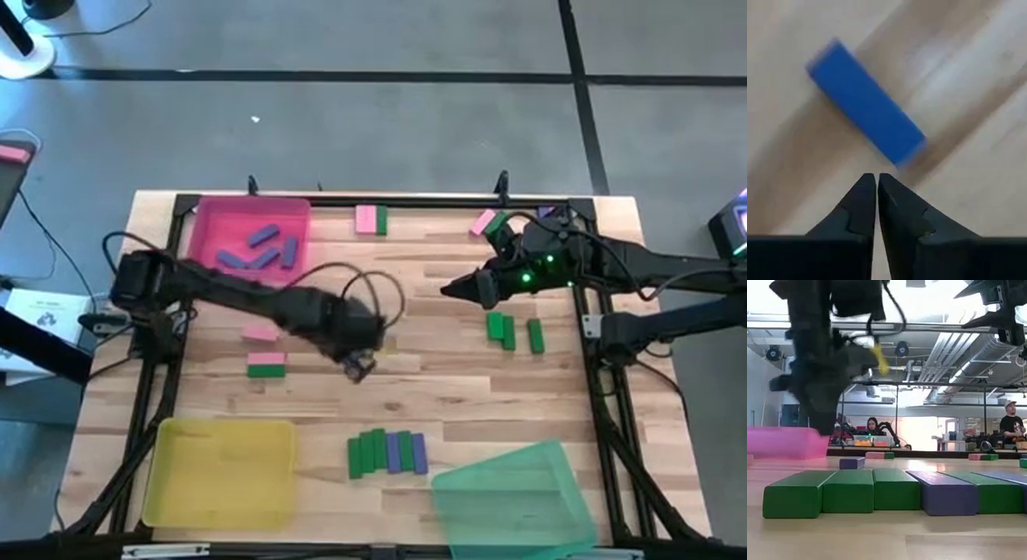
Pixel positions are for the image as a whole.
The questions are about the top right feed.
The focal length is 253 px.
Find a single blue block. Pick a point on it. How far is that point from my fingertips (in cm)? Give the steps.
Where the fingertips would meet: pixel (878, 186), depth ≈ 11.0 cm
Single blue block: pixel (865, 103), depth ≈ 15.3 cm
Forward = object depth - fingertip depth = 15.3 - 11.0 = 4.3 cm
Right of the fingertips ≈ -0.4 cm
Down from the fingertips ≈ -4.3 cm
Total distance = sqrt(forward^2 + right^2 + down^2) = sqrt(4.3^2 + (-0.4)^2 + (-4.3)^2) = 6.1 cm
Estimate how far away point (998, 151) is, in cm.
16.4
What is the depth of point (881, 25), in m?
0.152
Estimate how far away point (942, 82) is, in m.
0.157
